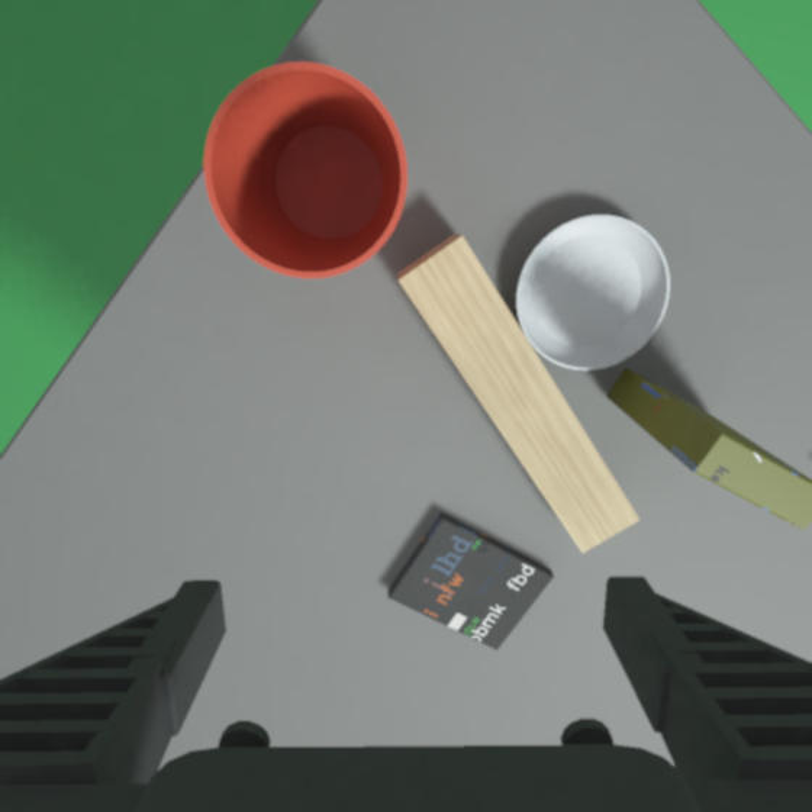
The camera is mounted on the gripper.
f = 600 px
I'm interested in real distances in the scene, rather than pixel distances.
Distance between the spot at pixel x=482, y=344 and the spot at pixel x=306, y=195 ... 10 centimeters
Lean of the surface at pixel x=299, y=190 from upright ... 90 deg
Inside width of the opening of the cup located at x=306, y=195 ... 6 centimeters
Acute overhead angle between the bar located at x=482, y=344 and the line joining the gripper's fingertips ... 57 deg
